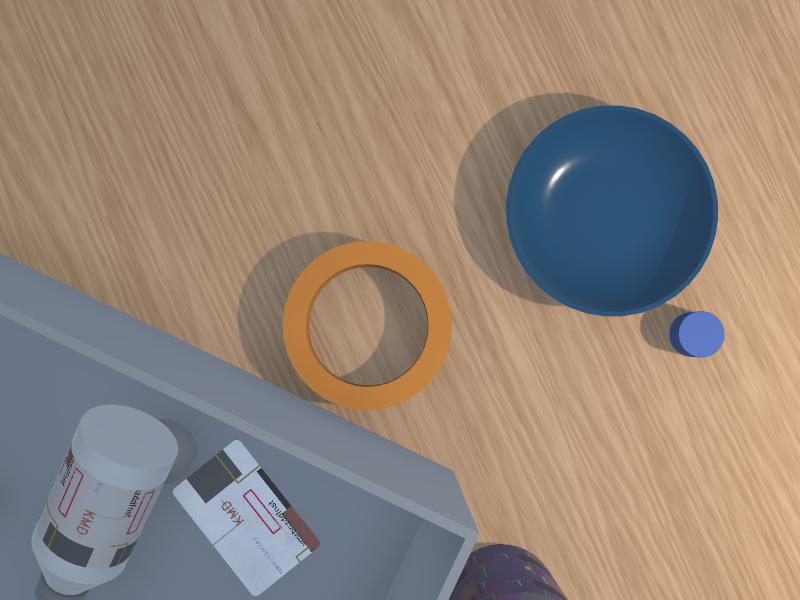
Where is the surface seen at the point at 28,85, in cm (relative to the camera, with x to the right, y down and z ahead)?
(-24.0, -13.9, 67.6)

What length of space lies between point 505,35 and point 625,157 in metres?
0.111

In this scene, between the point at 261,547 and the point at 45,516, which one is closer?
the point at 45,516

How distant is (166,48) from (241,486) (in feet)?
0.939

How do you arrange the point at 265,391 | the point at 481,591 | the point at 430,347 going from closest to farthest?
the point at 481,591 < the point at 265,391 < the point at 430,347

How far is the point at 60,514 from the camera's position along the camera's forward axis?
58.3 cm

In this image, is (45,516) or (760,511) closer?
(45,516)

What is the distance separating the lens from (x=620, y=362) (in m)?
0.668

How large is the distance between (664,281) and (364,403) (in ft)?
0.663

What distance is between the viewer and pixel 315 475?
66.2cm

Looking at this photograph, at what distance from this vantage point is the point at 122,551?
23.61 inches

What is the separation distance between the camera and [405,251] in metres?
0.647

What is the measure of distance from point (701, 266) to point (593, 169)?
0.092 meters

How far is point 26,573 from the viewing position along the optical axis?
66.0 cm

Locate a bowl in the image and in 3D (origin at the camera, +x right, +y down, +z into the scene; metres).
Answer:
(612, 210), at (0.136, -0.057, 0.668)

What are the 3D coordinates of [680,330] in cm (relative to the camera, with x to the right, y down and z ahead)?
(17.4, 1.9, 64.7)

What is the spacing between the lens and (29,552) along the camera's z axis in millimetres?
660

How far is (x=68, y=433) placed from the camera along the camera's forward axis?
26.12 inches
